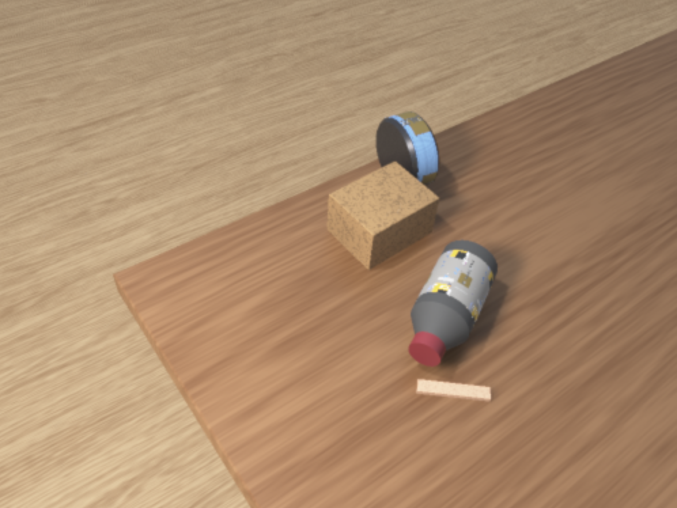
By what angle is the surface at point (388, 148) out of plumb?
0 degrees
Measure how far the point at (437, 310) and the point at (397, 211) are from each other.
12 cm
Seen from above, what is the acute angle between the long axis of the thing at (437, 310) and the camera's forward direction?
24 degrees
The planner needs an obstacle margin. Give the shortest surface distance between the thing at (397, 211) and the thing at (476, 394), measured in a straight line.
13 cm
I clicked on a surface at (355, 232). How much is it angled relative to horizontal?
90 degrees
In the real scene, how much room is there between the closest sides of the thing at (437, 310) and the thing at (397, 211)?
4 cm
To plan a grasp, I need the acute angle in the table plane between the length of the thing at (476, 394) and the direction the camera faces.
87 degrees
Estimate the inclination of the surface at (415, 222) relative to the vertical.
0 degrees
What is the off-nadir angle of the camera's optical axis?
41 degrees
